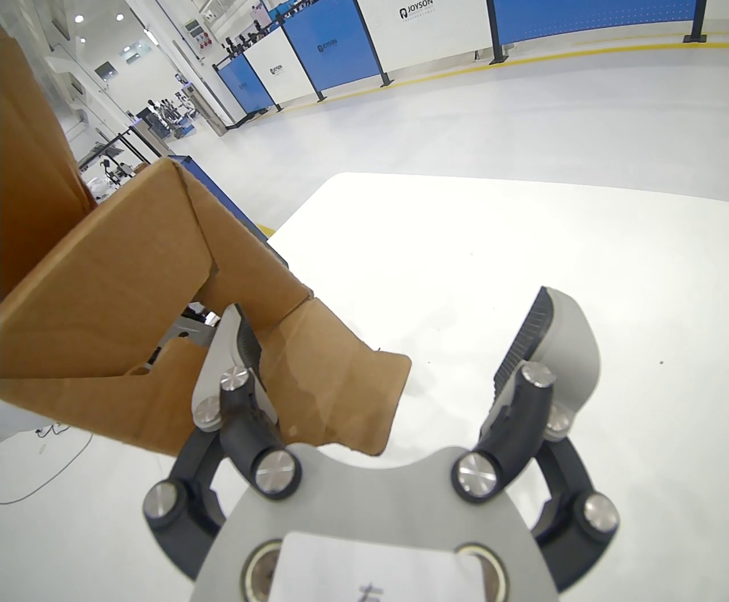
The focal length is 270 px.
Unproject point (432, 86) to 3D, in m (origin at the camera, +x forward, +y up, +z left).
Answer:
(2.800, 2.161, -0.653)

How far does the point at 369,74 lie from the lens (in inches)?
133.89

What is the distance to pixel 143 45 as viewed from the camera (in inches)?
162.18

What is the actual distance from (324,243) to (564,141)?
1.73m

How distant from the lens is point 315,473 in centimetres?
6.0

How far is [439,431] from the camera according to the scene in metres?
0.30

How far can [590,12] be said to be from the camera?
1898 millimetres

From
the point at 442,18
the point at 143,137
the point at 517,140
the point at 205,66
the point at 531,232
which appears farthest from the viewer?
the point at 205,66

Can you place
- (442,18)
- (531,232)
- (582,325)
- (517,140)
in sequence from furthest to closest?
1. (442,18)
2. (517,140)
3. (531,232)
4. (582,325)

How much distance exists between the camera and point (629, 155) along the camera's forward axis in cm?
130.6

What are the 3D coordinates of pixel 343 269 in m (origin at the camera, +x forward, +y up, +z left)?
(0.524, 0.044, 0.048)

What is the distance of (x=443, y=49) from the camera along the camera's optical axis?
2761 millimetres

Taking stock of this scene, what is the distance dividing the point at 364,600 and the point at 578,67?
3.02 meters

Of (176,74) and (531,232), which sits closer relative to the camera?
(531,232)

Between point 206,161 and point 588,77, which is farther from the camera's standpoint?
point 206,161

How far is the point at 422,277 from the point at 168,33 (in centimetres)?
618.0

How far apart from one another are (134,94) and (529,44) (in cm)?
595.3

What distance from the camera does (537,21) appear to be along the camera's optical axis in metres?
2.13

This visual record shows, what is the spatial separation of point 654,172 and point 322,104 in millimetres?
4131

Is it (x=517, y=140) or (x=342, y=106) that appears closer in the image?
(x=517, y=140)

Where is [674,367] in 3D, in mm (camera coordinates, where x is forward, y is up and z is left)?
(251, -72, -294)

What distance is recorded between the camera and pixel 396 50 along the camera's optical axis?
301.2cm

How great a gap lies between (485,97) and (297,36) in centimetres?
295.0
